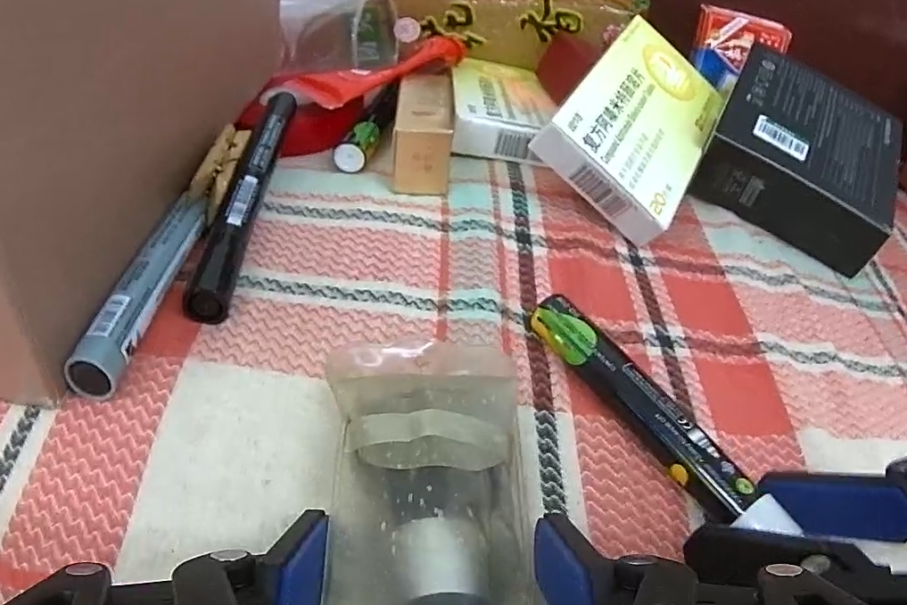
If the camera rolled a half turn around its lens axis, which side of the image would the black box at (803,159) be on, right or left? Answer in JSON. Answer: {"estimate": "left"}
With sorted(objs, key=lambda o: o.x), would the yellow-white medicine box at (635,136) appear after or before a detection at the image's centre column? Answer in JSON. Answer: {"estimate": "after"}
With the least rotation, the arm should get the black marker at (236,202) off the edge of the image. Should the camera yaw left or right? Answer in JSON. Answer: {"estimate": "right"}
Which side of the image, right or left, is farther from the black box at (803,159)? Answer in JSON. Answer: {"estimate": "left"}
